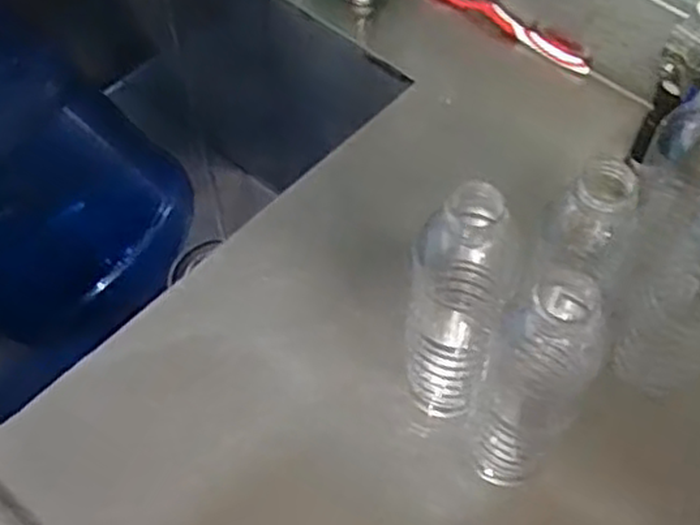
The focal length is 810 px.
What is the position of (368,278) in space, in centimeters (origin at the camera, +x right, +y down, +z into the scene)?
(1.4, 1.2, 61.0)

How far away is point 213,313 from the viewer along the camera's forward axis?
588 millimetres

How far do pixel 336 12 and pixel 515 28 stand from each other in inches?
7.51

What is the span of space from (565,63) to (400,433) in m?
0.380

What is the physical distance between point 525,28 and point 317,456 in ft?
1.435

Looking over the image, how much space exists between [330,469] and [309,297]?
12.6 centimetres

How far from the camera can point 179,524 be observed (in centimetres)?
51.5

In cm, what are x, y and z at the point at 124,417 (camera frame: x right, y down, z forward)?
(-14.7, 10.1, 54.7)

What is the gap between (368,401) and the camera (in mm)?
572

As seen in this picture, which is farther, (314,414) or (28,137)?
(28,137)

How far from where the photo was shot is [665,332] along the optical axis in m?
0.483

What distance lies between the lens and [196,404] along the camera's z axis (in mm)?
556

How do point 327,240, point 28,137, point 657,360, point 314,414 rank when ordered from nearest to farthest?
point 657,360
point 314,414
point 327,240
point 28,137

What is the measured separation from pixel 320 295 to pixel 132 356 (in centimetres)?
13.6

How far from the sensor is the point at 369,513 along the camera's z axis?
52.7cm

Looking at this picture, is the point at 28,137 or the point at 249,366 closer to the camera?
the point at 249,366

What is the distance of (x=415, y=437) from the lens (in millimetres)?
556

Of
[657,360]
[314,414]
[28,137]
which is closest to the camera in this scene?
[657,360]

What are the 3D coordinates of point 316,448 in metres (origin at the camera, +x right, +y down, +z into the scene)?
(-0.022, 0.125, 0.552)

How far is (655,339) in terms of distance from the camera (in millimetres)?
489

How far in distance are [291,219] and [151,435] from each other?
0.619 feet

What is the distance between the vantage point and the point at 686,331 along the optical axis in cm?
47.9

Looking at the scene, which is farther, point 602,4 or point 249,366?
point 602,4
